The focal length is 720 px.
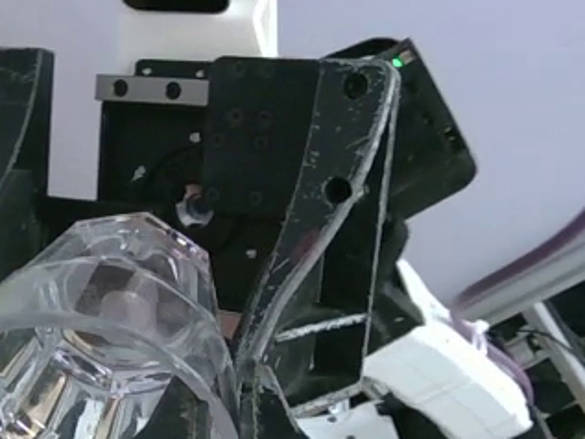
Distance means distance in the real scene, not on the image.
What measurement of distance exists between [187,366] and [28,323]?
0.03 meters

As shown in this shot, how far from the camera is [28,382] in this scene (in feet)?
0.52

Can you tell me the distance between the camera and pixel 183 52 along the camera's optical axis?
0.26 m

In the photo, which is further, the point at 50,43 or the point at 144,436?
the point at 50,43

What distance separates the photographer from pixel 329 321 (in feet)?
0.70

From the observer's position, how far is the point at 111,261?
0.484 feet

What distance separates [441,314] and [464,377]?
43 millimetres

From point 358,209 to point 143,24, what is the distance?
10.7 cm

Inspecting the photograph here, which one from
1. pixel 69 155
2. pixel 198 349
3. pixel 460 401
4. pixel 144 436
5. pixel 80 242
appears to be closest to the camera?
pixel 144 436

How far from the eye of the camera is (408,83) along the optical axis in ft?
0.98

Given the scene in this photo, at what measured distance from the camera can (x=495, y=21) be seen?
67.3cm

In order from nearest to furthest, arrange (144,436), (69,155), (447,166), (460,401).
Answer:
1. (144,436)
2. (447,166)
3. (460,401)
4. (69,155)

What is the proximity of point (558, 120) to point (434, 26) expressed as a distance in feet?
0.51

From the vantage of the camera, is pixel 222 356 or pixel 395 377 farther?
pixel 395 377

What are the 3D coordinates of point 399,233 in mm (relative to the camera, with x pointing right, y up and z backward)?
(49, -7, -339)

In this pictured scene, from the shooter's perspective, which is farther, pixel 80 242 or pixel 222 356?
pixel 80 242

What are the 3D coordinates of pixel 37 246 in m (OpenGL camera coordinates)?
(-0.088, -0.009, -0.243)

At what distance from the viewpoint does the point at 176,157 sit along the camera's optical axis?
25.9 centimetres

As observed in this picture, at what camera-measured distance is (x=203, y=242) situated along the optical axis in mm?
254

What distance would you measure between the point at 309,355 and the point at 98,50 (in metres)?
0.52

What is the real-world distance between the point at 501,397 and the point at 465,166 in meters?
0.22

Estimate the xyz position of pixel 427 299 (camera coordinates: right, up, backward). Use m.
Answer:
(0.079, -0.048, -0.432)

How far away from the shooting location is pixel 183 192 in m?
0.26
